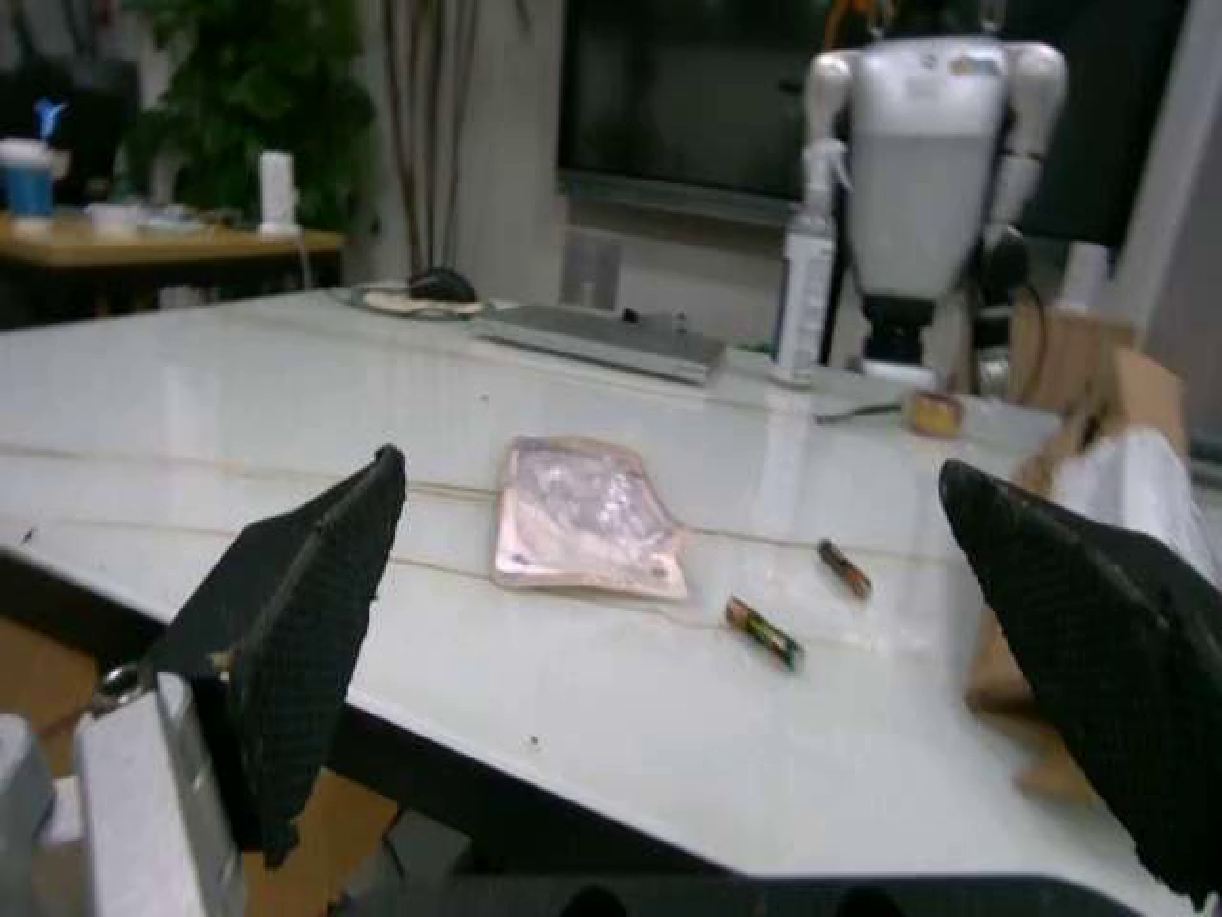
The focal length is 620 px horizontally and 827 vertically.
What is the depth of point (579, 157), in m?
2.45
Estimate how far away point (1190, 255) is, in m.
1.75
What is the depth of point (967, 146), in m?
0.87
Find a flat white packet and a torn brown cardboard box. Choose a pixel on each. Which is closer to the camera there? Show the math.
Flat white packet: pixel (589, 516), depth ≈ 39.6 cm
Torn brown cardboard box: pixel (1117, 411), depth ≈ 33.4 cm
Comparison: 33.4 < 39.6
Closer to the camera: torn brown cardboard box
